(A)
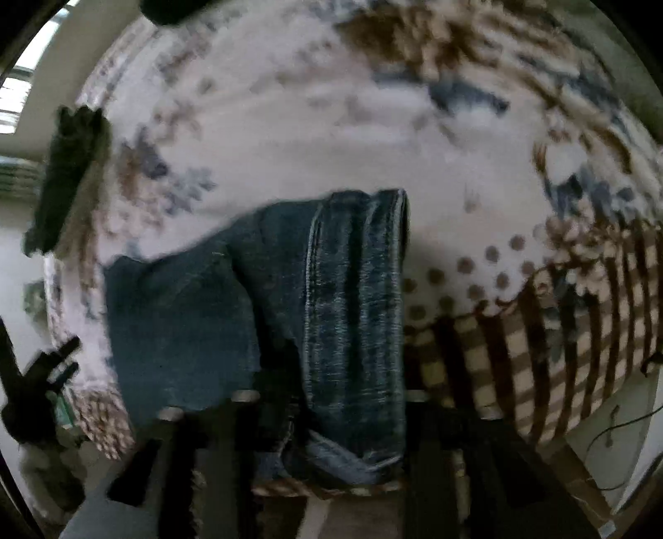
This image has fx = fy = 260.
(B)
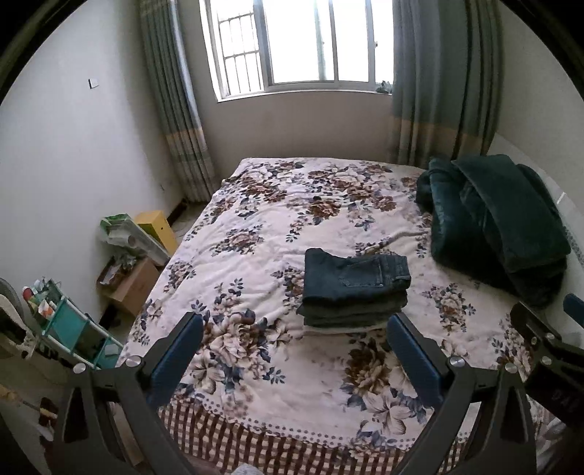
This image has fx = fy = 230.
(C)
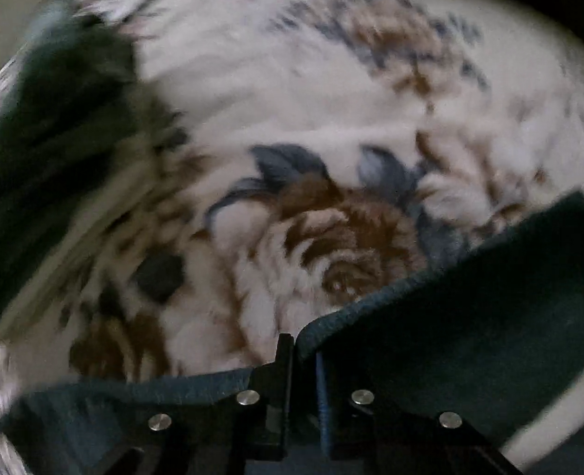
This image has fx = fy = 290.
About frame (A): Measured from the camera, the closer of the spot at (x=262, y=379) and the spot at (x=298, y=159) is the spot at (x=262, y=379).
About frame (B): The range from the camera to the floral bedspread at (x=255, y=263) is 87.9 centimetres.
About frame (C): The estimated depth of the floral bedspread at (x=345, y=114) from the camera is 22.7 centimetres.
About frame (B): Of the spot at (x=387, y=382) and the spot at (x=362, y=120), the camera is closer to the spot at (x=387, y=382).
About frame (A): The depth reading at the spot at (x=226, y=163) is 20.7 centimetres.
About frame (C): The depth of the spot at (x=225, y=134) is 23.8 centimetres.
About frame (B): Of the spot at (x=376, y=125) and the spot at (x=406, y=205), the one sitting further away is the spot at (x=376, y=125).
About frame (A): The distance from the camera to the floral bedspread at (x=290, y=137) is 18.3 centimetres.
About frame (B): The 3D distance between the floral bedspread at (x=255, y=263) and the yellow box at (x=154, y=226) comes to 106.7 centimetres.
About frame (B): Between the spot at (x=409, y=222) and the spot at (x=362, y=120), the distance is 95.4 centimetres.
